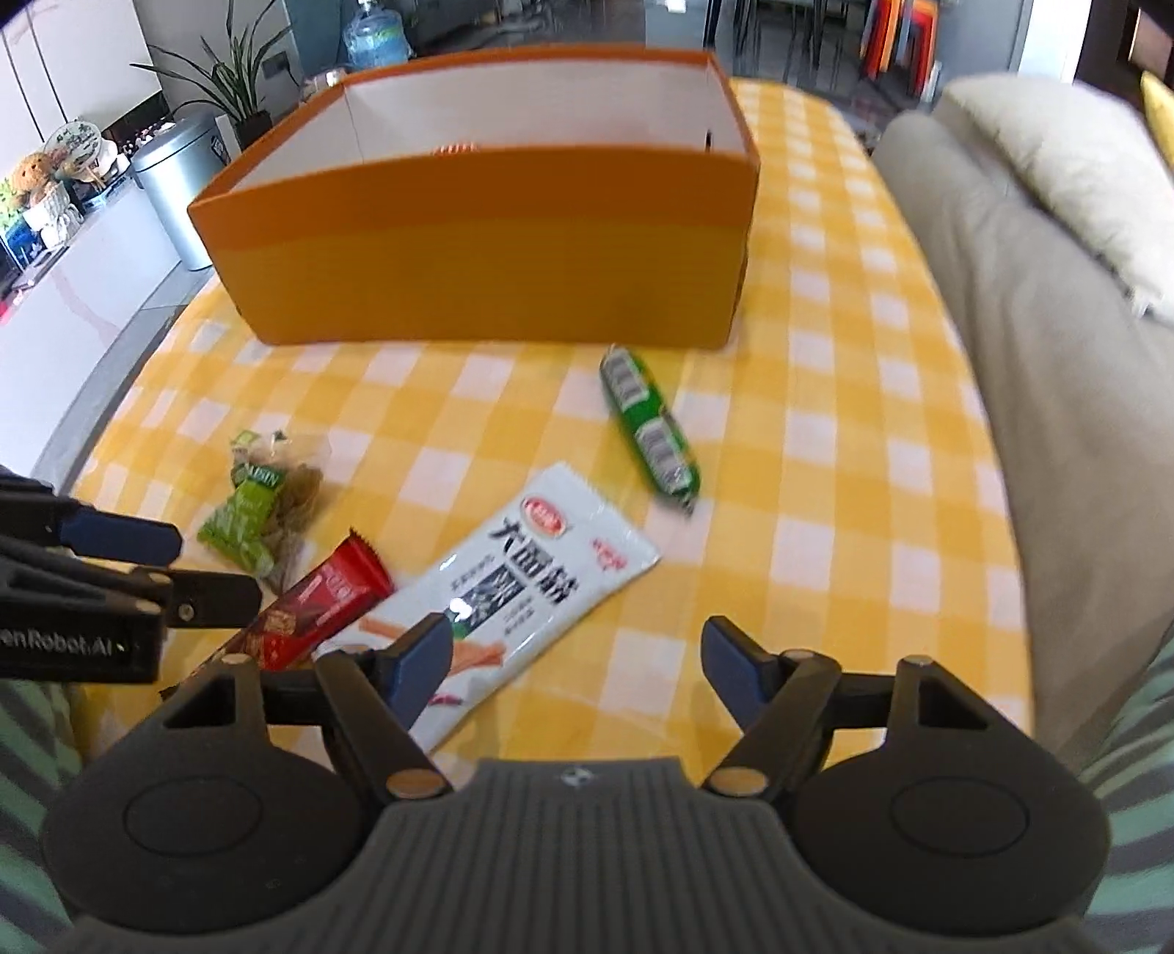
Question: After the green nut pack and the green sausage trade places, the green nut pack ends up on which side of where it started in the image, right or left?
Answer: right

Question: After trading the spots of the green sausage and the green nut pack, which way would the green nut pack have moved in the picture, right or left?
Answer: right

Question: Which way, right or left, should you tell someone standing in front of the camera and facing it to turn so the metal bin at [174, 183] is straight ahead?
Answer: right

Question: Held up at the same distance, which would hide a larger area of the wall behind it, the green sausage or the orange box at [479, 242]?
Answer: the orange box

